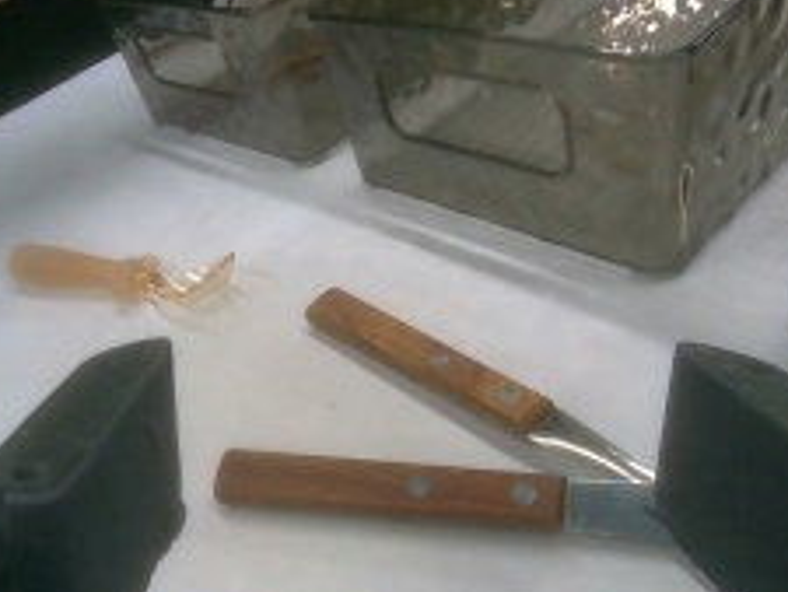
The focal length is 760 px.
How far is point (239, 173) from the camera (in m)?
0.378
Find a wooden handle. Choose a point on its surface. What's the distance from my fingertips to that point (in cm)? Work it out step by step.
Where the fingertips would meet: at (409, 381), depth ≈ 11.2 cm
Wooden handle: at (281, 481), depth ≈ 21.2 cm
Forward = object depth - fingertip depth = 21.2 - 11.2 = 10.0 cm
Right of the fingertips ≈ -2.8 cm
Down from the fingertips ≈ 3.4 cm
Straight-line distance = √(forward² + right² + down²) = √(10.0² + (-2.8)² + 3.4²) = 10.9 cm
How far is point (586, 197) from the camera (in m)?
0.244
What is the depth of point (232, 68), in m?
0.354
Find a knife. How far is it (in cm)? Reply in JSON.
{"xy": [362, 327], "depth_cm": 25.5}
